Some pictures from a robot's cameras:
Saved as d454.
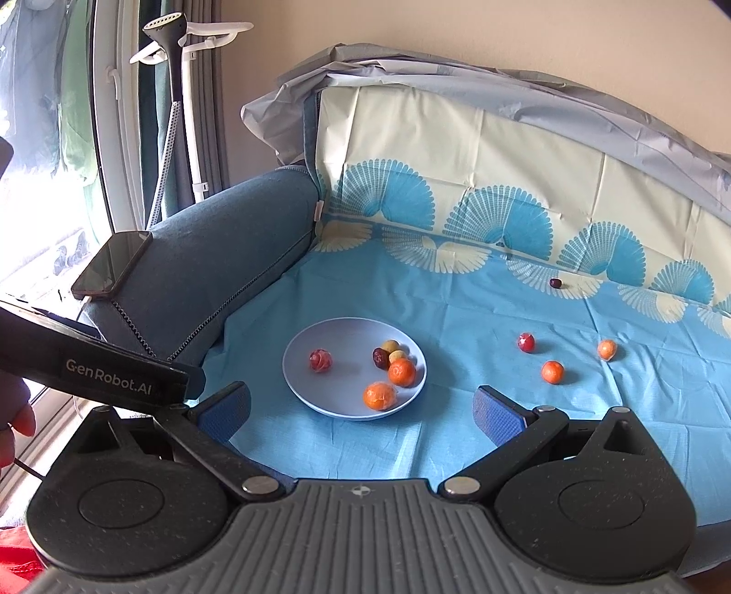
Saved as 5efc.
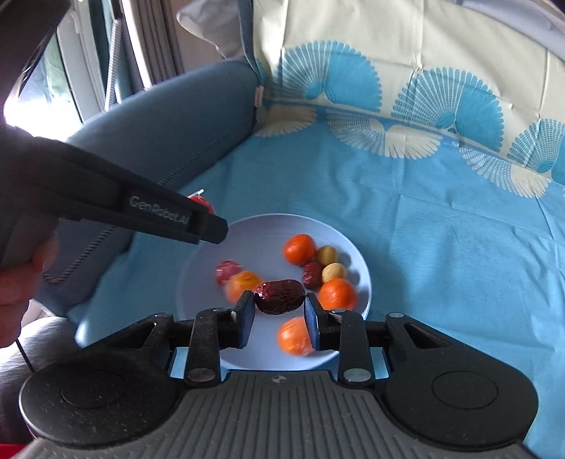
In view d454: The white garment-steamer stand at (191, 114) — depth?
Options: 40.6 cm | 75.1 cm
75.1 cm
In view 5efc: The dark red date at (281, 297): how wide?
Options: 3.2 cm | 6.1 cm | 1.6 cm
1.6 cm
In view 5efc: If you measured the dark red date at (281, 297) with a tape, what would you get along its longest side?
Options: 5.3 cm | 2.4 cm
2.4 cm
